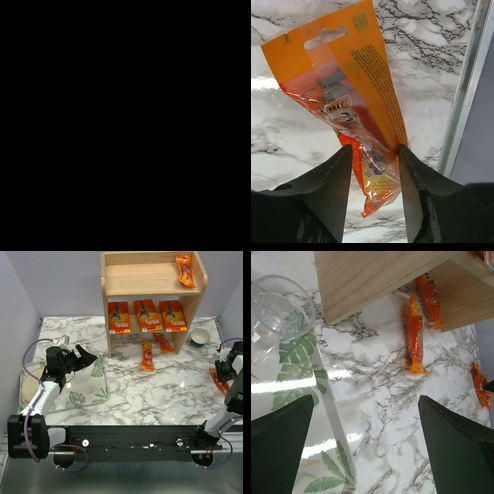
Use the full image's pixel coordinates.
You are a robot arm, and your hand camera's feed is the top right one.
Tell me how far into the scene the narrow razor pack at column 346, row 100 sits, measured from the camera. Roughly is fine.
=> 117 millimeters
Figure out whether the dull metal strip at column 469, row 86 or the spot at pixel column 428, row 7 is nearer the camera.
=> the spot at pixel column 428, row 7
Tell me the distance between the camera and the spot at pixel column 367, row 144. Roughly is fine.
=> 137 millimeters
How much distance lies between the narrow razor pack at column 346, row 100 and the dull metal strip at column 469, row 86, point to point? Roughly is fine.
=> 112 millimeters
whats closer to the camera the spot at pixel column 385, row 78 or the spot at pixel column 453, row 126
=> the spot at pixel column 385, row 78
